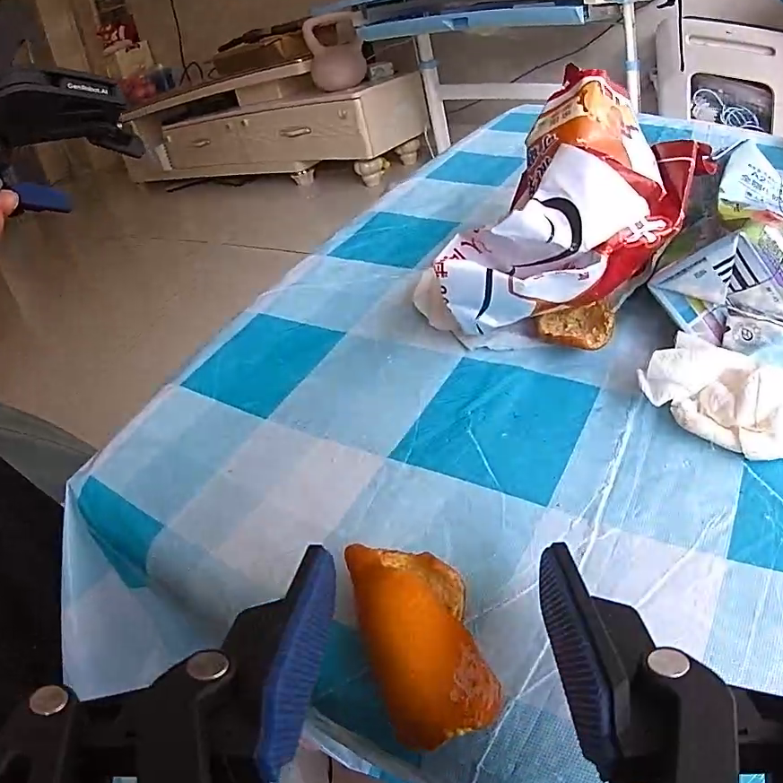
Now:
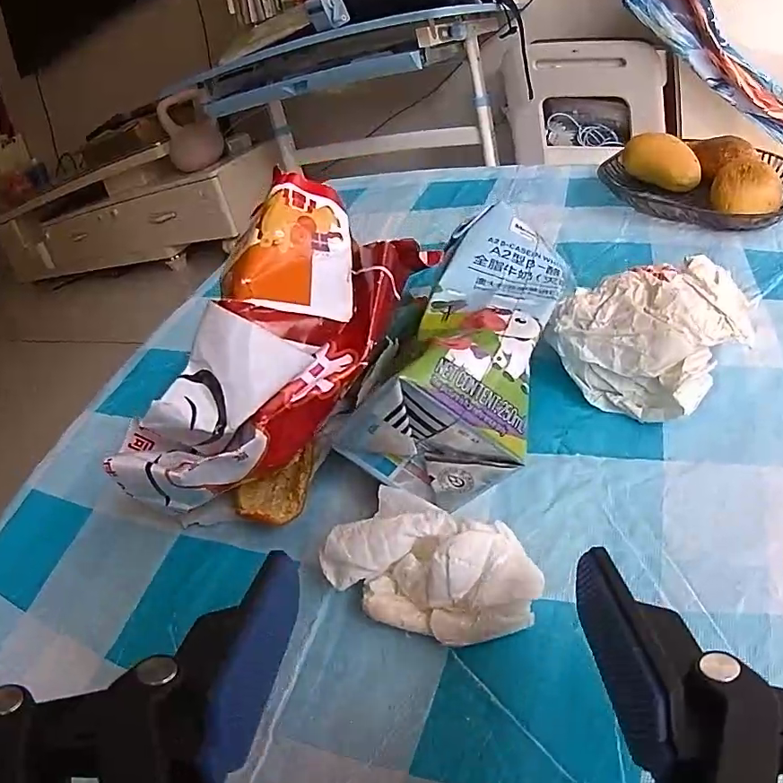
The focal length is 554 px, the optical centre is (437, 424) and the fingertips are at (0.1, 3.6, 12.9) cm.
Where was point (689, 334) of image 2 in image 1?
out of view
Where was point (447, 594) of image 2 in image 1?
[752, 415]
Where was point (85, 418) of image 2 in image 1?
[315, 260]
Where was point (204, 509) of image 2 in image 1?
[503, 332]
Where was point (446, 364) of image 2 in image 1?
[765, 235]
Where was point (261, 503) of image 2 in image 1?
[566, 331]
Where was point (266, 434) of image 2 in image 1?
[606, 263]
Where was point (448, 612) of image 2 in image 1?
[751, 430]
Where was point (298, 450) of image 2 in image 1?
[613, 289]
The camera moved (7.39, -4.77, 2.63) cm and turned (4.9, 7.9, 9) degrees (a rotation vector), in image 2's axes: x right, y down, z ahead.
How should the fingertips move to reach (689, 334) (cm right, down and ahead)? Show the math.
Match in image 1: out of view, so can't triangulate
Estimated depth ≈ 17.7 cm
Right of the camera ≈ 8.8 cm
Down from the camera ≈ -3.2 cm
Offset = (right, down, depth) − fingertips = (8.8, -3.2, 17.7) − (0.1, 3.6, 12.9) = (8.7, -6.8, 4.8) cm
Between the fingers? no
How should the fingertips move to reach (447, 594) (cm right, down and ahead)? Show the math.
Match in image 1: (752, 415)
Lens distortion: too large to triangulate
Estimated depth ≈ 13.9 cm
Right of the camera = (x − centre x) × depth ÷ focal length = (447 − 437) × 13.9 ÷ 554 = 0.3 cm
Down from the camera = (y − centre y) × depth ÷ focal length = (594 − 424) × 13.9 ÷ 554 = 4.3 cm
Offset = (right, down, depth) − fingertips = (0.3, 4.3, 13.9) − (0.1, 3.6, 12.9) = (0.2, 0.7, 1.0) cm
Between the fingers? maybe
